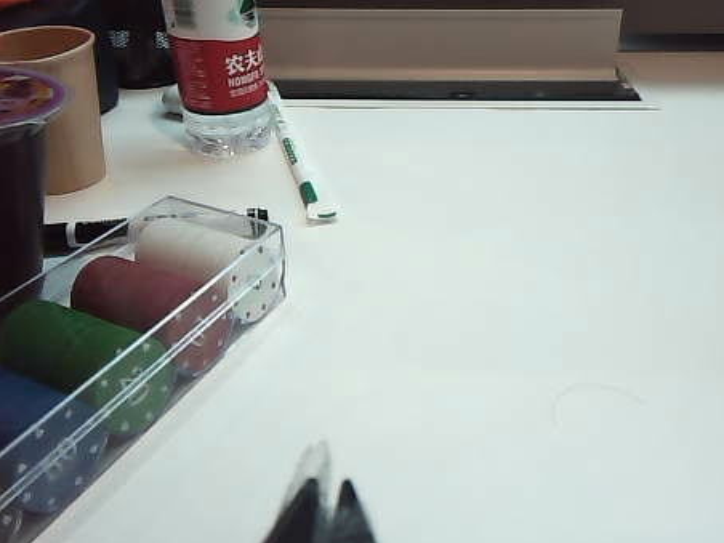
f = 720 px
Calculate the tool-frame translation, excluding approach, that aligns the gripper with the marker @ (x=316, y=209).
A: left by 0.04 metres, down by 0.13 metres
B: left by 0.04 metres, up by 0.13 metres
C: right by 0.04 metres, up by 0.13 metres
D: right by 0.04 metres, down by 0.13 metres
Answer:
A
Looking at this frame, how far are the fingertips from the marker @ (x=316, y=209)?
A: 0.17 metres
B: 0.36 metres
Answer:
B
